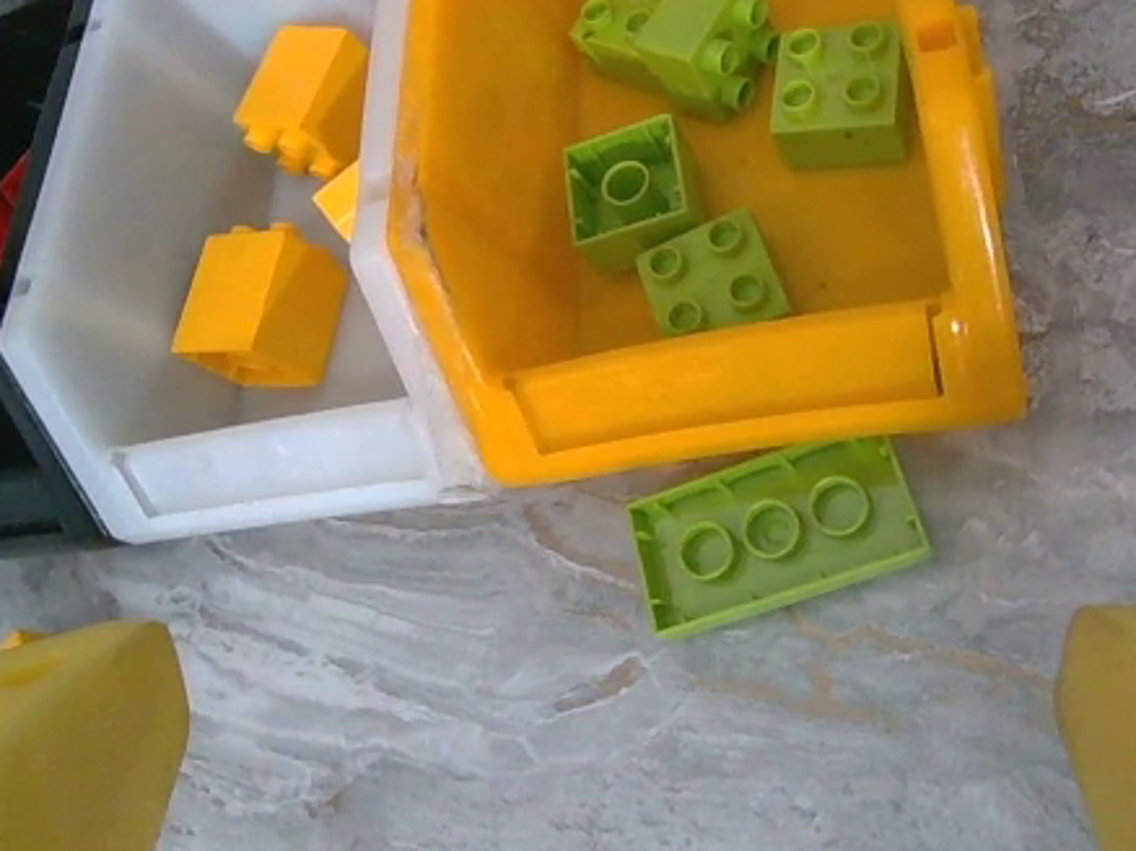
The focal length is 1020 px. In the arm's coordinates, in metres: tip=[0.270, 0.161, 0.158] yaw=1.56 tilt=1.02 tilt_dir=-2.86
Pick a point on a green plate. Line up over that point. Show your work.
Green plate: pixel (779, 535)
Where the gripper would land: (922, 756)
Error right in the picture: about -0.022 m
Error up in the picture: about 0.046 m
Picture right, in the arm's axes = (cos(yaw), sin(yaw)) = (cos(1.56), sin(1.56)) = (0.011, 1.000)
Picture up, in the arm's axes = (-sin(yaw), cos(yaw)) = (-1.000, 0.011)
Move = error right * picture right + error up * picture up = -0.022 * (0.011, 1.000) + 0.046 * (-1.000, 0.011) = (-0.046, -0.021) m
Target = tip + move = (0.270, 0.161) + (-0.046, -0.021) = (0.224, 0.140) m
Distance to move = sqrt((-0.046)^2 + (-0.021)^2) = 0.051 m
Already lined up (within 0.02 m)? 0.051 >= 0.02, so no
